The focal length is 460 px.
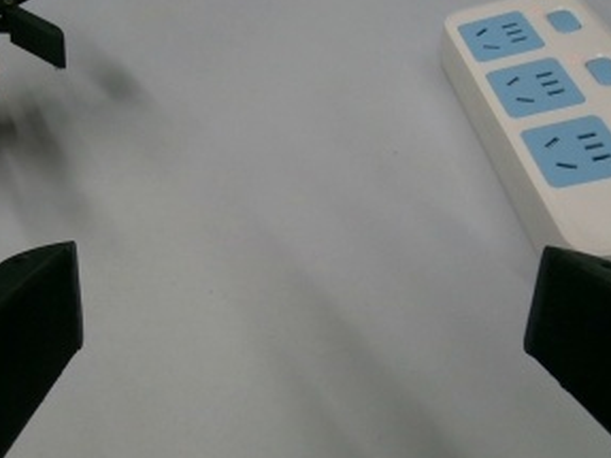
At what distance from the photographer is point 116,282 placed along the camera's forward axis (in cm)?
25.1

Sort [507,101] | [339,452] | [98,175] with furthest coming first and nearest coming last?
[98,175], [507,101], [339,452]

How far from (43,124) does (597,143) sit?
351 millimetres

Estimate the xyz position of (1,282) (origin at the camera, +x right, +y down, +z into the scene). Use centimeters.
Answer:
(-4.9, 0.9, 7.0)

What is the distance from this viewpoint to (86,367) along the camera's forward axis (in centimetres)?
22.6

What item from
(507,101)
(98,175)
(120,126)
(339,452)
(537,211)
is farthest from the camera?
(120,126)

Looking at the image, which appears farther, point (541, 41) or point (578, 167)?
point (541, 41)

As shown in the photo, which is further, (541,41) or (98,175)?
(98,175)

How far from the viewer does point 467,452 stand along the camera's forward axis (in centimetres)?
18.4

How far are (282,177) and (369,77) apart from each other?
9.1cm

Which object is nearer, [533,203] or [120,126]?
[533,203]

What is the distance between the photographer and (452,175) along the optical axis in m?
0.250

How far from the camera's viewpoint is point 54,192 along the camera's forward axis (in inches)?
11.63

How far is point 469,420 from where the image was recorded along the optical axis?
190 millimetres

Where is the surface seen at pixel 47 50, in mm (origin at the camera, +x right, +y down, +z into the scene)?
(-162, -113, 272)

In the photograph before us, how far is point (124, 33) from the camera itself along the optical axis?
0.381 metres

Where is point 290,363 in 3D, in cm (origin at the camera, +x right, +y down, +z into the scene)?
(-0.7, 6.1, 21.2)

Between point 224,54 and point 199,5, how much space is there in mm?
78

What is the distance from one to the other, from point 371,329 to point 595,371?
0.134 meters

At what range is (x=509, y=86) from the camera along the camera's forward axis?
237mm

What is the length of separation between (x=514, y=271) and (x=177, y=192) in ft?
0.608

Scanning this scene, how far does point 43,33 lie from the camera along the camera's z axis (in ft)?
0.869

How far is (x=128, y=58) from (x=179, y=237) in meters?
0.189
